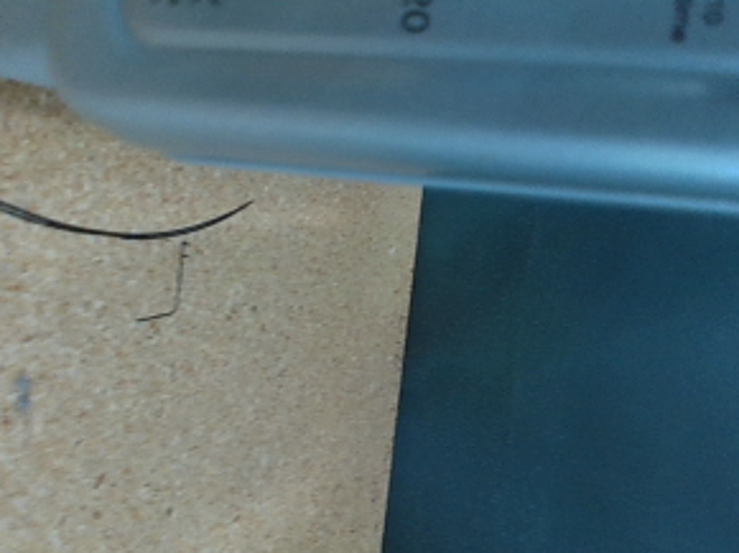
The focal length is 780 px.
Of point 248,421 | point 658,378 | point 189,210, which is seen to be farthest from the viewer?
point 658,378

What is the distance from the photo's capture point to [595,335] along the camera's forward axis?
41.3cm

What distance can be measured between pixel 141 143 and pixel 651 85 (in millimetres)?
55

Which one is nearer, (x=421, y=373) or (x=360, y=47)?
(x=360, y=47)

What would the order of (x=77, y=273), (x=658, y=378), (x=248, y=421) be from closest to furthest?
1. (x=77, y=273)
2. (x=248, y=421)
3. (x=658, y=378)

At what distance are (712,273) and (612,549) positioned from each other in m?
0.15

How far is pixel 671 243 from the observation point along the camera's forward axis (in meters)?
0.40

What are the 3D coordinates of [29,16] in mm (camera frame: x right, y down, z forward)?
(-45, -34, 105)

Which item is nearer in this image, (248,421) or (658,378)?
(248,421)

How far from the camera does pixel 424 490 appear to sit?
45.7cm

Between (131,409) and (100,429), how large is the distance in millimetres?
13

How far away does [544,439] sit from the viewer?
16.79 inches

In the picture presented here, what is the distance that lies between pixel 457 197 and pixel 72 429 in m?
0.28

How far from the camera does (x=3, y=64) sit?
4.49 inches

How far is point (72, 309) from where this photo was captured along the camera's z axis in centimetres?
20.0

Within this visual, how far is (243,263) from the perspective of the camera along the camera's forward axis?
275mm

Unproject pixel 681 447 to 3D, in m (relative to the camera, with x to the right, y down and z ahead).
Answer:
(0.159, 0.087, 0.397)

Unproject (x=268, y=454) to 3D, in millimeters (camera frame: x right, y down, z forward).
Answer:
(-40, 71, 313)

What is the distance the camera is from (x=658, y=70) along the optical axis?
2.66 inches

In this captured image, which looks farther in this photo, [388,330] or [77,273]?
[388,330]

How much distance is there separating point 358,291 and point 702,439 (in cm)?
18.9

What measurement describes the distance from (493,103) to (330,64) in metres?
0.02

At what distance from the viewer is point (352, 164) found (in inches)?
3.21
